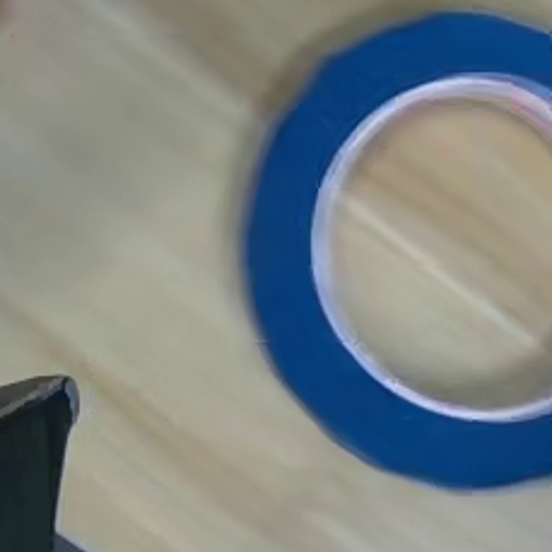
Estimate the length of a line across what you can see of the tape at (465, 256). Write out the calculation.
True size: about 10.7 cm
Edge pixels: (465, 13), (465, 488)
Size in pixels = 488 - 13 = 475 px
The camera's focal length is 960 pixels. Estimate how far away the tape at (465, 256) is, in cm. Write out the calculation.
Distance from the camera = focal length * true size / size in pixels = 960 * 10.7 / 475 = 21.6 cm
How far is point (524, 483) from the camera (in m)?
0.214
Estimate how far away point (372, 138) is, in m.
0.213
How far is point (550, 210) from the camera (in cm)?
22.4
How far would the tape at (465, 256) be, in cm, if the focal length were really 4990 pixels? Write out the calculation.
Distance from the camera = focal length * true size / size in pixels = 4990 * 10.7 / 475 = 112.4 cm
